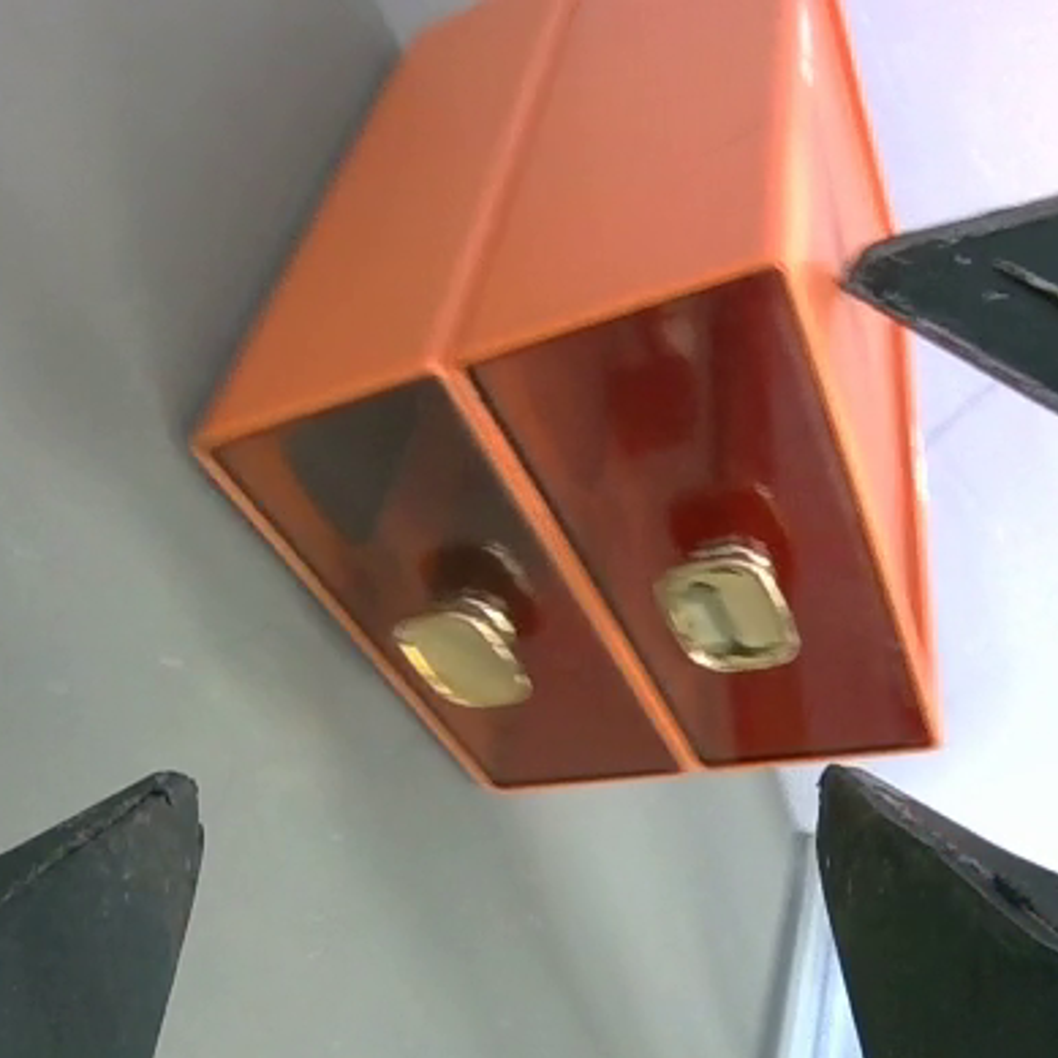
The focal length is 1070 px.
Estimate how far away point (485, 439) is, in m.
0.237
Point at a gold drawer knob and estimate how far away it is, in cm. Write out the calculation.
Position in the image: (727, 610)
Endpoints: (675, 634), (778, 592)
Size in the image = √((778 − 675)² + (634 − 592)²) = 111 px
Real size ≈ 2.7 cm
Distance from the camera = focal length × real size ÷ size in the image = 1070 × 2.7 ÷ 111 = 26.0 cm
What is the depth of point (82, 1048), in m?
0.109
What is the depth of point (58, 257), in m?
0.236
